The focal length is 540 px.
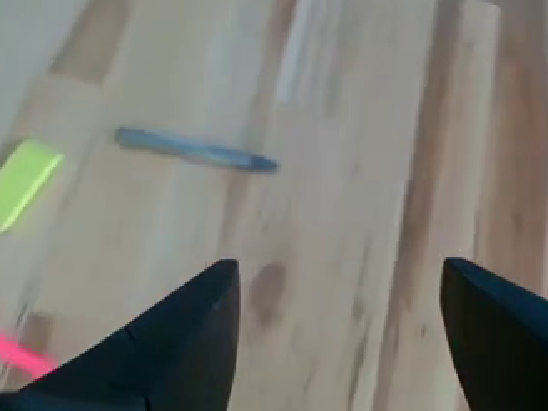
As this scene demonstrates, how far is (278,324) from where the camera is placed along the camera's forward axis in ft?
0.927

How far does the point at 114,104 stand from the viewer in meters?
0.303

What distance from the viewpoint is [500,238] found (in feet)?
1.021

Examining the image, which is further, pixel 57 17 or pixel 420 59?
pixel 420 59

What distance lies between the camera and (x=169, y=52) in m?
0.316

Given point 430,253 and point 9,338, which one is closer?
point 9,338

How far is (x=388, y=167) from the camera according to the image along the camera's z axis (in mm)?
314

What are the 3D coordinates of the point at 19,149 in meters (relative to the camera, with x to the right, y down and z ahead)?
(-0.134, -0.030, 0.288)

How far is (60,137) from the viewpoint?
0.967 feet

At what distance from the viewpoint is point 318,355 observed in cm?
28.1

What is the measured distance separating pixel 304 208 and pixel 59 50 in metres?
0.165

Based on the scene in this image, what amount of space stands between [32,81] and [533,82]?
30.6cm

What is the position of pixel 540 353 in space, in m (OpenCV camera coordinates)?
(0.035, 0.019, 0.070)

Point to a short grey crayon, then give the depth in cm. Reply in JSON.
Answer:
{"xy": [196, 151], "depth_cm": 30.1}

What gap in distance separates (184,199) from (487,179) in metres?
0.178

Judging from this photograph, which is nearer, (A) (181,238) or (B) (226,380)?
(B) (226,380)

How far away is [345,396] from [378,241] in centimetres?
8.4

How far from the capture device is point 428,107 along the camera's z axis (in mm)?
328
